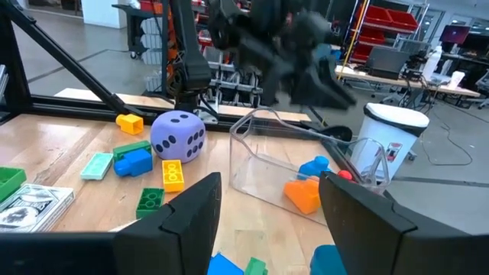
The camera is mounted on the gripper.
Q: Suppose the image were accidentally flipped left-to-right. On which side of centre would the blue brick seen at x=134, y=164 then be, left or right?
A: right
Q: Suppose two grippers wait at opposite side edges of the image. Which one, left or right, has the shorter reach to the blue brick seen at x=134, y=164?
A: left
